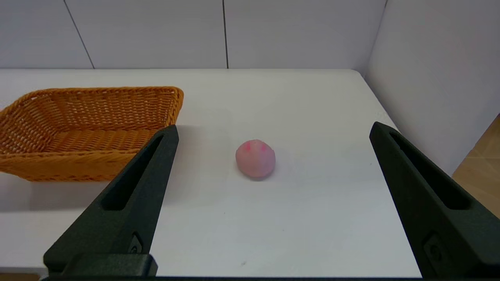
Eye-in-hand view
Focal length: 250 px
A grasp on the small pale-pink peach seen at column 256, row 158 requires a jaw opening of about 2.5 inches.
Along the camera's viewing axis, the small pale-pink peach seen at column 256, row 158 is 14.2 inches out.
